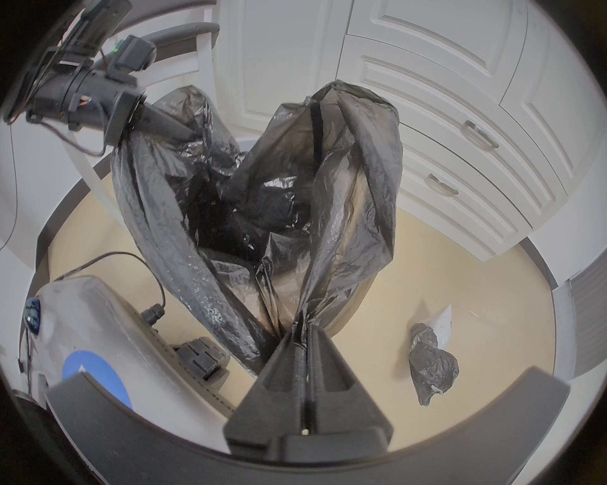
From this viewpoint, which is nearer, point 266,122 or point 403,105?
point 403,105

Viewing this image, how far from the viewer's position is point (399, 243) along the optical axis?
1.496 ft

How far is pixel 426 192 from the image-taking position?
0.432 m

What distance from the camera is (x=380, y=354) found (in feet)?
0.968

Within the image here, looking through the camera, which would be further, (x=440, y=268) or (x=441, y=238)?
(x=441, y=238)

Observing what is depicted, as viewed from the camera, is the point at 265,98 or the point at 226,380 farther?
the point at 265,98

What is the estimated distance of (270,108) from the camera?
460 millimetres

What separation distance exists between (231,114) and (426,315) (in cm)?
97.6

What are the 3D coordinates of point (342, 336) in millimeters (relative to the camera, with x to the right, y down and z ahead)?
(83, 195, 311)

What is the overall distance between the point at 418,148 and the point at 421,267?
0.344m

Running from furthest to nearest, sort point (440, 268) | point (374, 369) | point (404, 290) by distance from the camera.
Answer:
point (440, 268) > point (404, 290) > point (374, 369)

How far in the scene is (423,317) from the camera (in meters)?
0.344

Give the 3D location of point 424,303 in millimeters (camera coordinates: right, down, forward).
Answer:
(329, 162, 364)

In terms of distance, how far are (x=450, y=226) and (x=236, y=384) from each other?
2.522 ft

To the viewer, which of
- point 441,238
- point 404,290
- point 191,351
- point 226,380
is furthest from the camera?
point 441,238

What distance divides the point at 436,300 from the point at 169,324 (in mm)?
676

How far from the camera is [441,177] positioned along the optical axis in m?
0.372

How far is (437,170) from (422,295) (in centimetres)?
35.8

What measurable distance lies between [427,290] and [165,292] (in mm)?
680

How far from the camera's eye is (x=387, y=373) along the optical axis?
0.273 meters

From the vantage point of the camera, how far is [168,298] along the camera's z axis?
29.5 centimetres

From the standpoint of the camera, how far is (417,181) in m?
0.426

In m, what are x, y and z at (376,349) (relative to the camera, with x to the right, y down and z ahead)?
(0.161, 0.232, 0.300)
